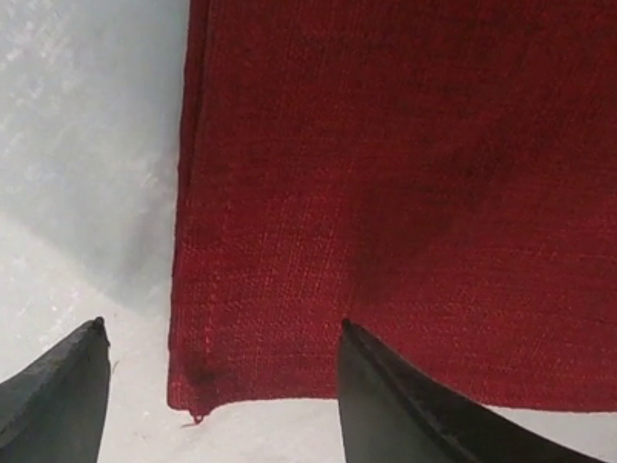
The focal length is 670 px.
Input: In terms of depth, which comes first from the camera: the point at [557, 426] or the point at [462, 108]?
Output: The point at [462, 108].
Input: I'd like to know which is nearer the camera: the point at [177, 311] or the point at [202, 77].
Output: The point at [202, 77] is nearer.
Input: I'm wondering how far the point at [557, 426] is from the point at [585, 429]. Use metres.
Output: Roughly 0.009 metres.
